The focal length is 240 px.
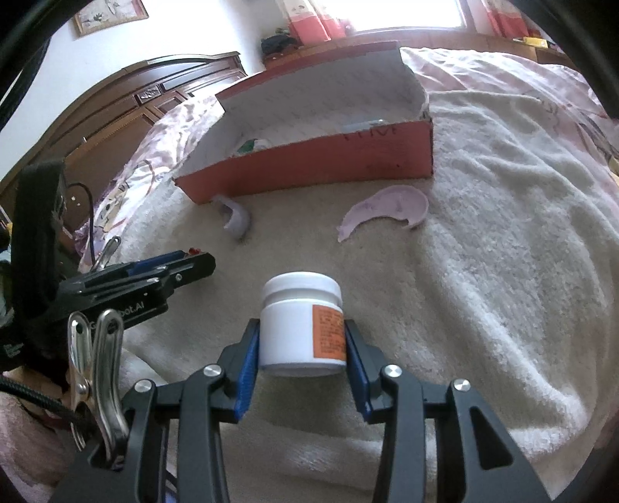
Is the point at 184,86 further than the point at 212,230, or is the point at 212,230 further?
the point at 184,86

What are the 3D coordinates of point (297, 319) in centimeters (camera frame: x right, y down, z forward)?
(-0.1, 2.2, 9.5)

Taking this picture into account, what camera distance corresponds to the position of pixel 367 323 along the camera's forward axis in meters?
0.13

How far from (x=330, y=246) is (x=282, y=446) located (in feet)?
0.42

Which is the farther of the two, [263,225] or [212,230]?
[212,230]

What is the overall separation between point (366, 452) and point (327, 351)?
0.06 meters

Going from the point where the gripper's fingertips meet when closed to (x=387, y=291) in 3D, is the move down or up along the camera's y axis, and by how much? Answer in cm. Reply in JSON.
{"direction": "up", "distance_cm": 2.1}

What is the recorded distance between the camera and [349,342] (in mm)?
95

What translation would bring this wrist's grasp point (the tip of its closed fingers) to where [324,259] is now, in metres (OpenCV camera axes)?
(0.016, -0.040, 0.031)

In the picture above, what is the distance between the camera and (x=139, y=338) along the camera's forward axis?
0.645 ft

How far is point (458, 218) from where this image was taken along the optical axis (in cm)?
13.3

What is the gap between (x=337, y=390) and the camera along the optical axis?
114 millimetres

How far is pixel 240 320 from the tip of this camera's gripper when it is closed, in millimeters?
54

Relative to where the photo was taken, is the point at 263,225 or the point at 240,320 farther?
the point at 263,225

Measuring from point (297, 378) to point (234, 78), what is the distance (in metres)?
2.04

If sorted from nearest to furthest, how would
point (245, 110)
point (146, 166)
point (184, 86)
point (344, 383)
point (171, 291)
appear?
1. point (344, 383)
2. point (171, 291)
3. point (245, 110)
4. point (146, 166)
5. point (184, 86)

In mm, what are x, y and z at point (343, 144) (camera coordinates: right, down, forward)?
(33, -89, 157)

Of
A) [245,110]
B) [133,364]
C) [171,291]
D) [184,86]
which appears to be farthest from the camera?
[184,86]

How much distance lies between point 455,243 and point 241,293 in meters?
0.15

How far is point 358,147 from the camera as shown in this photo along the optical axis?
157mm

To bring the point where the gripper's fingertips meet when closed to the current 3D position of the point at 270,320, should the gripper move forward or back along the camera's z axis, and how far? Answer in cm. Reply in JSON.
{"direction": "back", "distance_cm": 3.0}

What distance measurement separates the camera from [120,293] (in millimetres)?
95

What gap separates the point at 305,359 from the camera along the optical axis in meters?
0.09

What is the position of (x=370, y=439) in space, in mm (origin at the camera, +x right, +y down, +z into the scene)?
(36, 89, 92)

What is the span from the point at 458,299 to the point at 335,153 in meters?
0.13

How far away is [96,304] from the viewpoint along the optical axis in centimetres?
8.2

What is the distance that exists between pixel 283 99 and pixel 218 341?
31.8 cm
